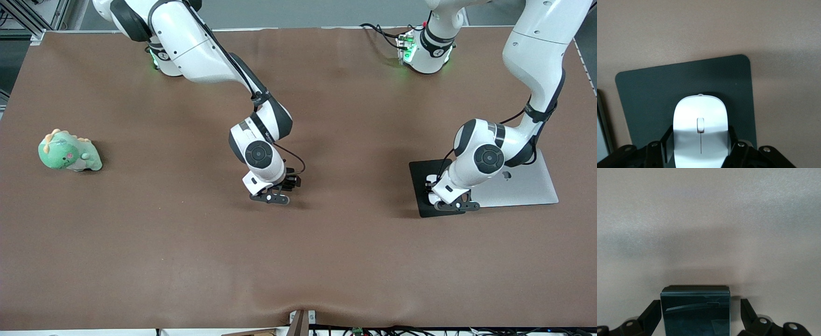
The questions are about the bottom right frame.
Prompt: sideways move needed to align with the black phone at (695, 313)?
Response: Left: 0.4 centimetres

